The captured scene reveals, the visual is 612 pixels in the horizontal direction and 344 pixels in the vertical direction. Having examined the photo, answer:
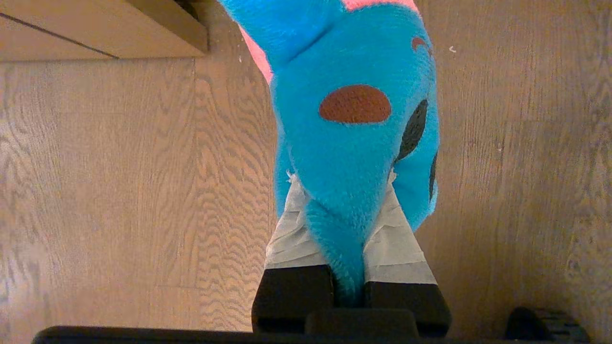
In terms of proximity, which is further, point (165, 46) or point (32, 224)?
point (32, 224)

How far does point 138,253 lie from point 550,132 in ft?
2.478

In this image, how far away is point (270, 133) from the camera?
1.752 ft

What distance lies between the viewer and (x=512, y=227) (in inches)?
20.81

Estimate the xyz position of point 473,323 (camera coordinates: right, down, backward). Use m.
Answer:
(0.301, 0.266, -0.554)

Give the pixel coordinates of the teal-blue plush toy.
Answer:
[353, 119]

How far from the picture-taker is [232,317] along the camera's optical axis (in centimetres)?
58.5

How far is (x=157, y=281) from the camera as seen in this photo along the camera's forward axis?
1.924ft

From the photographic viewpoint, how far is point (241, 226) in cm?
55.9

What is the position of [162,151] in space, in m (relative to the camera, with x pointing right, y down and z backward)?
(-0.256, -0.043, -0.551)

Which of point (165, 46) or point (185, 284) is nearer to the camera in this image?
point (165, 46)

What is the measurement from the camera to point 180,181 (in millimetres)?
556

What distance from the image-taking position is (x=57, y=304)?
0.610 metres

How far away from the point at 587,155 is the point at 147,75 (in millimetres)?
752

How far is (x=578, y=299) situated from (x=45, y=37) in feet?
3.018

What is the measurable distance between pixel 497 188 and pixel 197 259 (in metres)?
0.545

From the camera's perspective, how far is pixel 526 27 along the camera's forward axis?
0.489m

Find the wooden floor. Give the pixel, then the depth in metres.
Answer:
[119, 190], 0.568 metres
